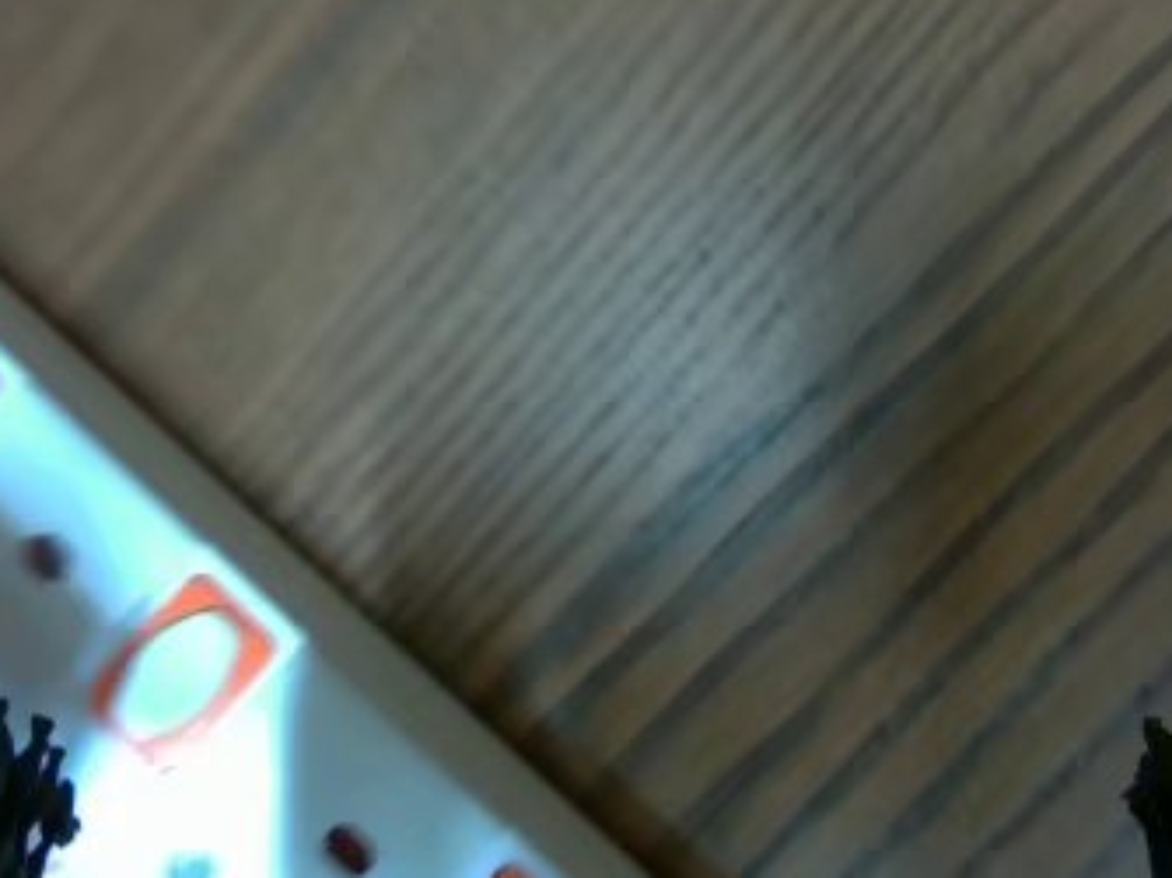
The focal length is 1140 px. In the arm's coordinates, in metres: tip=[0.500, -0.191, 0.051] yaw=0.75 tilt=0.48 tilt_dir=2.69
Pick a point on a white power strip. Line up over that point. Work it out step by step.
White power strip: at (330, 844)
Spot straight below the gripper: (705, 614)
Gap right in the image ≈ -0.044 m
Gap up in the image ≈ -0.026 m
Image right, in the arm's axes = (cos(yaw), sin(yaw)) = (cos(0.75), sin(0.75)) = (0.732, 0.682)
Image up, in the arm's axes = (-sin(yaw), cos(yaw)) = (-0.682, 0.732)
Move = gap right × image right + gap up × image up = -0.044 × (0.732, 0.682) + (-0.026) × (-0.682, 0.732) = (-0.014, -0.049) m
Goal = tip + move = (0.500, -0.191) + (-0.014, -0.049) = (0.486, -0.240) m
Distance to move = √((-0.014)² + (-0.049)²) = 0.051 m
Lined up before the move (within 0.02 m)? 0.051 ≥ 0.02, so no
